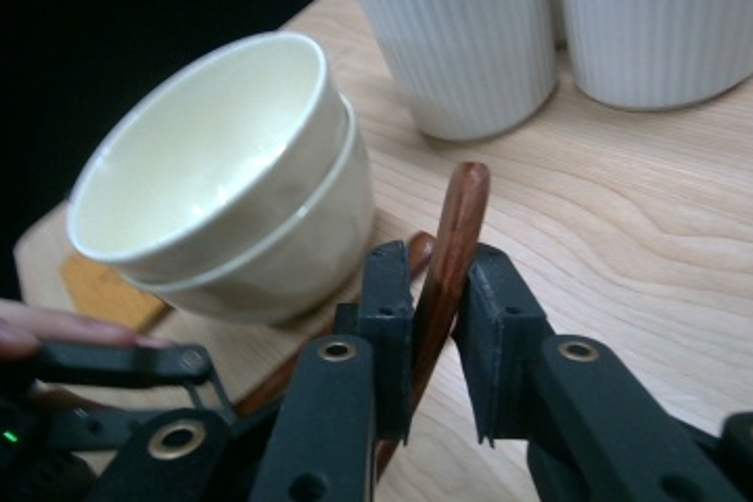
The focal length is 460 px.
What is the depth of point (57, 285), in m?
0.330
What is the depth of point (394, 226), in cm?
23.0
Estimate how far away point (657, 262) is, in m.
0.164
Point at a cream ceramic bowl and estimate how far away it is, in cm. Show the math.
Position in the image: (283, 277)
Edge pixels: (192, 313), (369, 176)
Span in pixels = sqrt((369 - 192)^2 + (313 - 176)^2) = 224 px
True span ≈ 9.0 cm
Depth = focal length * true span / span in pixels = 460 * 9.0 / 224 = 18.5 cm
